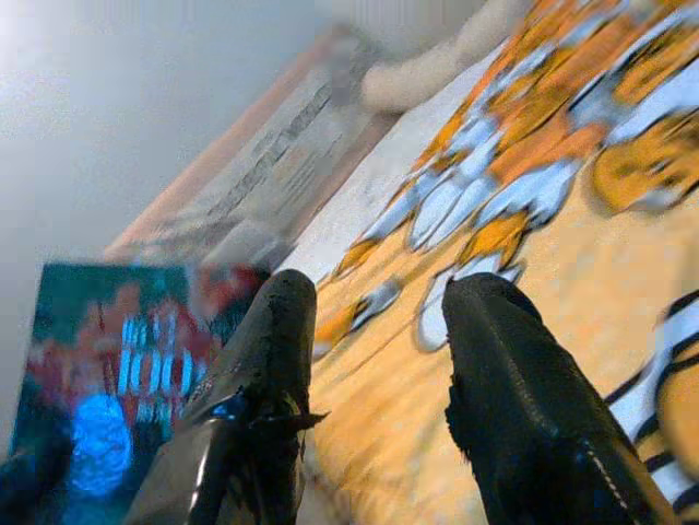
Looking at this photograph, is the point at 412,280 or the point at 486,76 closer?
the point at 412,280

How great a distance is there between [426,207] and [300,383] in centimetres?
63.4

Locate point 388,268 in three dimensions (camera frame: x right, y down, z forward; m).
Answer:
(0.058, 0.012, 0.642)

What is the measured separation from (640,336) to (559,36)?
29.13 inches

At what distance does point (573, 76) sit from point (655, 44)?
115 mm

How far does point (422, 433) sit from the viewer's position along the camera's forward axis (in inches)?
13.76

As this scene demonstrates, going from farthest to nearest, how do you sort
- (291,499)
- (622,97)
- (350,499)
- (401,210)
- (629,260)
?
(401,210) > (622,97) > (350,499) > (629,260) > (291,499)

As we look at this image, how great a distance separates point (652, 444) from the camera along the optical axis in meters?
0.207

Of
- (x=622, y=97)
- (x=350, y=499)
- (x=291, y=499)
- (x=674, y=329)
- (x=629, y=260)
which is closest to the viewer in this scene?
(x=291, y=499)

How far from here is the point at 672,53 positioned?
0.447 metres

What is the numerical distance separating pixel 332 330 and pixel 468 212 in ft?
0.777

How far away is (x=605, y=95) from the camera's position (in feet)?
1.629

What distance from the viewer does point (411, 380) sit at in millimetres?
408

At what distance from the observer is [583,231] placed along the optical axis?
353 mm

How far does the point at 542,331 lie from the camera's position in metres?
0.076

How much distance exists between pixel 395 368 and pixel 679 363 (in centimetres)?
26.1

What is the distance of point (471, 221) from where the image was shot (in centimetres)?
53.0

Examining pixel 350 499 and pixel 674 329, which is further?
pixel 350 499

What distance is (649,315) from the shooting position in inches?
9.94

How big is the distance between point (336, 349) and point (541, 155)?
343mm

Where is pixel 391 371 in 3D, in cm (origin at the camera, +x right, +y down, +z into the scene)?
(4.3, 11.1, 44.6)

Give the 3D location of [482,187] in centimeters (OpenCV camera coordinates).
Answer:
(17.3, -9.4, 57.2)

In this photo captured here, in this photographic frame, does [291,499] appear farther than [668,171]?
No
